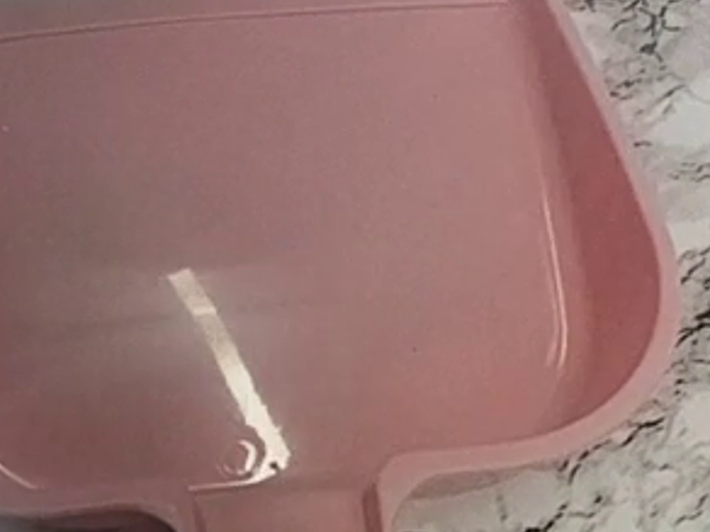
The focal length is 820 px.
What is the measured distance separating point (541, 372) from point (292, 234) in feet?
0.17

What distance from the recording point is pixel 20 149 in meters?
0.16

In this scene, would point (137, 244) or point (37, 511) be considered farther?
point (137, 244)

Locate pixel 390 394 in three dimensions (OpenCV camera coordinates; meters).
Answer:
(0.006, 0.023, 0.145)

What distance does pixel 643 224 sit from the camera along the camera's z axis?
141mm

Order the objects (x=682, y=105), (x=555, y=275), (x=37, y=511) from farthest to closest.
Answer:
(x=682, y=105) → (x=555, y=275) → (x=37, y=511)

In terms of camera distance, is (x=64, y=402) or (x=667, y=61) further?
(x=667, y=61)

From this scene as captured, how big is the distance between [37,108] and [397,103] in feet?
0.25

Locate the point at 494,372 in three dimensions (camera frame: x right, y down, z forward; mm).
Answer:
(26, 19, 148)

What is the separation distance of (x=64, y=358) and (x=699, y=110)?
0.15 meters

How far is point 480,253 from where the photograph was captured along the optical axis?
158 millimetres

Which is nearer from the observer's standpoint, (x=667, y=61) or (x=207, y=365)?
(x=207, y=365)

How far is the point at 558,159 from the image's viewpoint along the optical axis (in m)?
0.17

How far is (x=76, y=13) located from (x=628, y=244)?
12.6 centimetres

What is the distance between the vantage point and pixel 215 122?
0.539 ft

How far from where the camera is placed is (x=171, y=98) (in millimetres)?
166

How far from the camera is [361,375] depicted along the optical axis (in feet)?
0.48

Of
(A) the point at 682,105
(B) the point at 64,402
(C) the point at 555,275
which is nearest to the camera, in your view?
(B) the point at 64,402

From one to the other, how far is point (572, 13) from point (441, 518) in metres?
0.12

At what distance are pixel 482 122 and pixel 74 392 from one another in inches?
3.89

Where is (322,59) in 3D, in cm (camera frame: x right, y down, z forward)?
(-0.6, -4.4, 17.4)

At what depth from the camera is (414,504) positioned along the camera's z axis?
13.8 cm

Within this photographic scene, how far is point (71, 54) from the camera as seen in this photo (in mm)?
168
